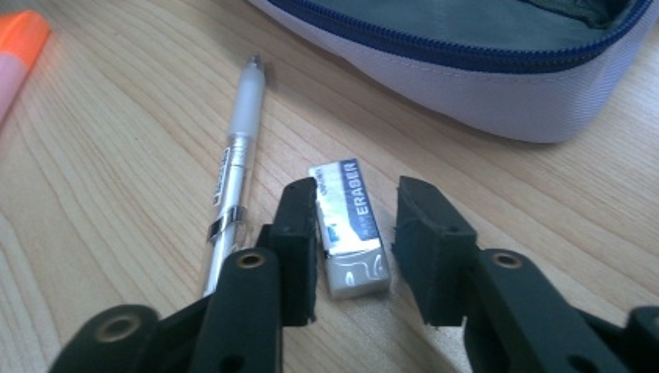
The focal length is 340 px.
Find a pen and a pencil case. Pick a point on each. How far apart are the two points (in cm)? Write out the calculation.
Pen: pixel (227, 230), depth ≈ 10.8 cm
Pencil case: pixel (513, 66), depth ≈ 9.4 cm
Gap in the image plane ≈ 9.7 cm
Depth gap = 10.8 - 9.4 = 1.4 cm
Straight-line distance = √(gap in the image plane² + depth gap²) = √(9.7² + 1.4²) = 9.8 cm
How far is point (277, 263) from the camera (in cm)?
6.7
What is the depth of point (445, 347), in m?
0.09
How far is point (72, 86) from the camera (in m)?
0.17
